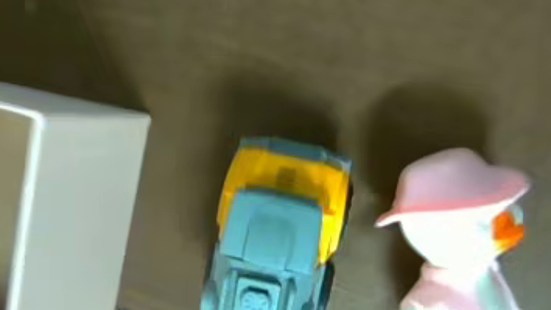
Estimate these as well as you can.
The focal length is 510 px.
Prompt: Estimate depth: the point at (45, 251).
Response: 197 mm

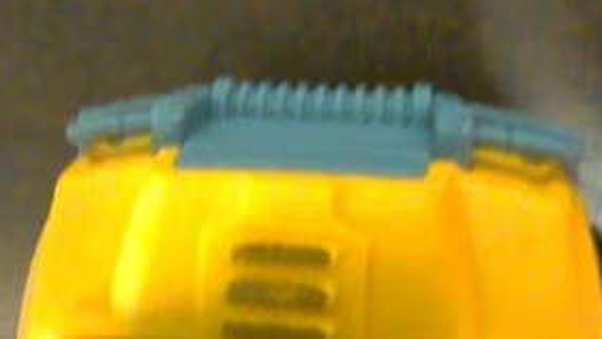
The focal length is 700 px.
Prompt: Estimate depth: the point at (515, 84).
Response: 96 mm

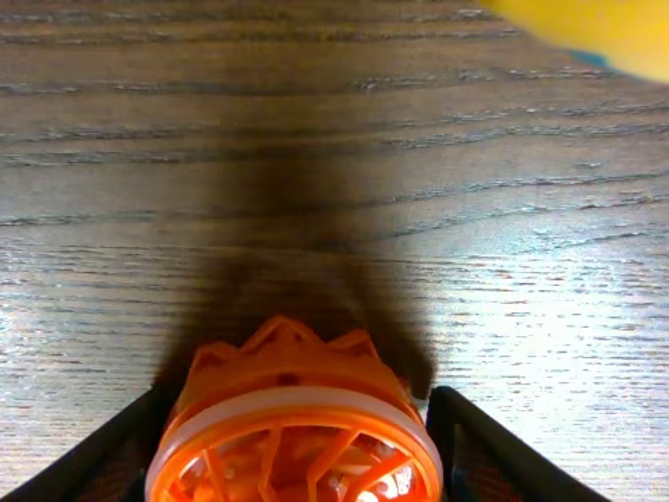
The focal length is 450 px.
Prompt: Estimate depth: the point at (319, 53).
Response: 69 mm

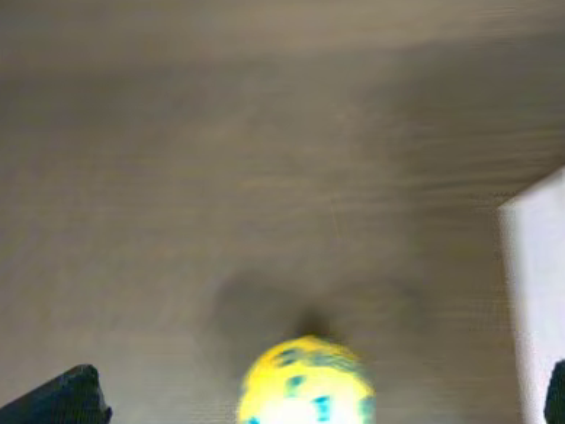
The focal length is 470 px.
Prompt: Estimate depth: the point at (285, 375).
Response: 228 mm

